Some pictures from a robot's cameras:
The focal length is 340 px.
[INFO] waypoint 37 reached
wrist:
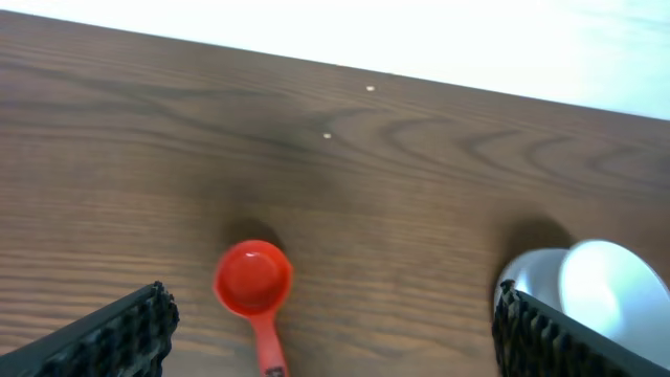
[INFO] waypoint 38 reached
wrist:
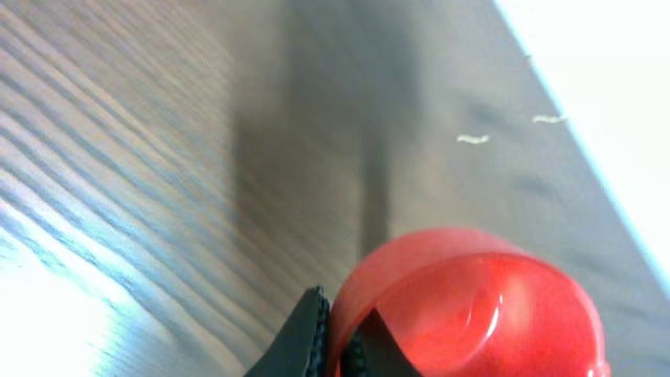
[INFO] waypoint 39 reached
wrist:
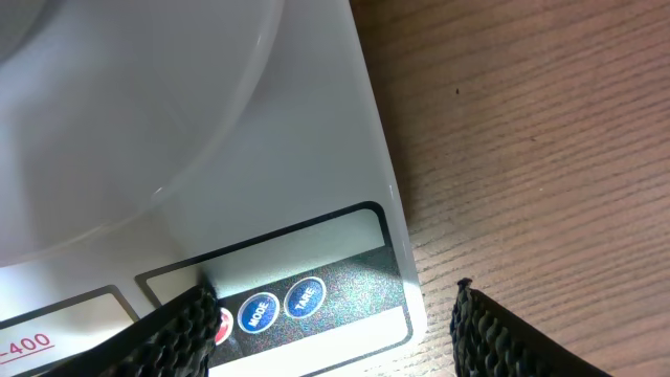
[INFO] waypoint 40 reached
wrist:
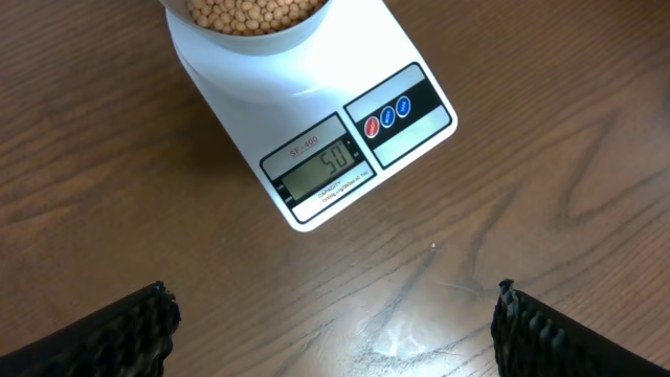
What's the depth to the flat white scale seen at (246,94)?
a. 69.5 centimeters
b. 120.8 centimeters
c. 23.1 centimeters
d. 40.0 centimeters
c.
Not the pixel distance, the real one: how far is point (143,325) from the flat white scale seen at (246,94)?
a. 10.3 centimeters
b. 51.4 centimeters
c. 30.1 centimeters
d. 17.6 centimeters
d.
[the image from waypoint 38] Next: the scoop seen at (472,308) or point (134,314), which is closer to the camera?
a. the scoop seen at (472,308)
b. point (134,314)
a.
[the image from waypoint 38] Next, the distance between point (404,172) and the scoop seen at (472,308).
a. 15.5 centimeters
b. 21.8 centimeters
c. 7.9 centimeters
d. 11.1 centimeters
a.
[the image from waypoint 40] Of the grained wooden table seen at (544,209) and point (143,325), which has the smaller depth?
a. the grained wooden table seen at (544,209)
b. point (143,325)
b.
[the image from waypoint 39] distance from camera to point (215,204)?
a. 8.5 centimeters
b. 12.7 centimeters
a.
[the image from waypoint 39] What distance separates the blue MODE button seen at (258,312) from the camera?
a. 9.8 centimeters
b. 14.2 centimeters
a.
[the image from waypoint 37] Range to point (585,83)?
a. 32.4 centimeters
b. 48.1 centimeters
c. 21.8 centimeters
b.
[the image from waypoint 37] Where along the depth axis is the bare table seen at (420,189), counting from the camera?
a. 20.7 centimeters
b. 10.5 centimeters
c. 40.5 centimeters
c.
